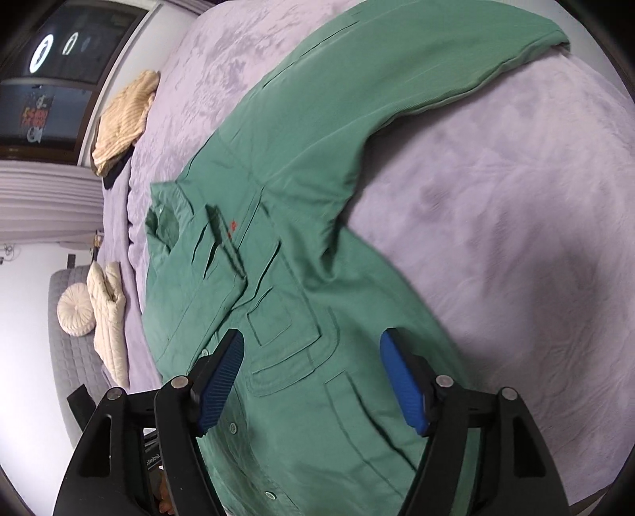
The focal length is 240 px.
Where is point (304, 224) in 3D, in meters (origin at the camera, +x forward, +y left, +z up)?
(0.175, 0.006, 0.033)

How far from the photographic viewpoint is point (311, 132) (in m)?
0.16

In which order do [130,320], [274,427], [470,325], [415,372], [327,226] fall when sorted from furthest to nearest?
[130,320], [274,427], [327,226], [470,325], [415,372]

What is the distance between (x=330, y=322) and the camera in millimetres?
178

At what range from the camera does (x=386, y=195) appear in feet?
0.48

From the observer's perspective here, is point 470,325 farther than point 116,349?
No

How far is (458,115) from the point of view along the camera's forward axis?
0.10 meters

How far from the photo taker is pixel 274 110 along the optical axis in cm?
19.0

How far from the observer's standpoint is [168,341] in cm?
36.5

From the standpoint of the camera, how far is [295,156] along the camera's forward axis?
7.01 inches

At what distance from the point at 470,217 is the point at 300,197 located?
11.9cm

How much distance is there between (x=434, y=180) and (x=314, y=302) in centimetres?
12.4

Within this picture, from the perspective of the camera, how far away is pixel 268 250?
21.8cm

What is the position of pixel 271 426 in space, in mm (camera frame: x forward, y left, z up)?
(199, 40, -151)

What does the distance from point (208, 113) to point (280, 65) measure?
7.08 inches

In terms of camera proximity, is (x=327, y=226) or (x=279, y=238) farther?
(x=279, y=238)

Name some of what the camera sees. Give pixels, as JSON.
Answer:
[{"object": "round cushion", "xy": [75, 313]}, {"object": "folded cream knit", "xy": [122, 118]}]

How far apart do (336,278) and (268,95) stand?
0.627 ft
